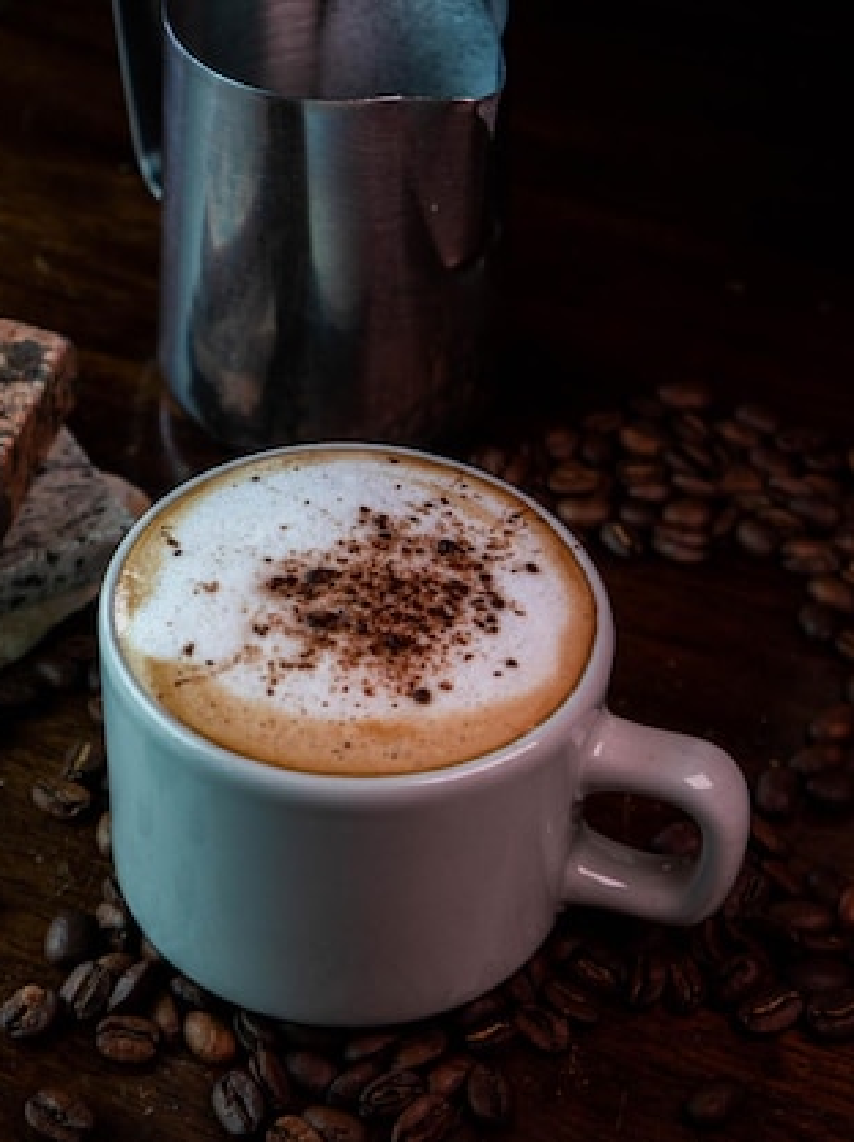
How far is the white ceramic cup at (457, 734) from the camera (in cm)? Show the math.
Edge pixels: (110, 791), (749, 791)
Physical size ≈ 10.7 cm
Size in pixels = 749 - 110 = 639 px
Focal length ≈ 2310 px
Distance from the camera = focal length · physical size / size in pixels = 2310 · 10.7 / 639 = 38.7 cm
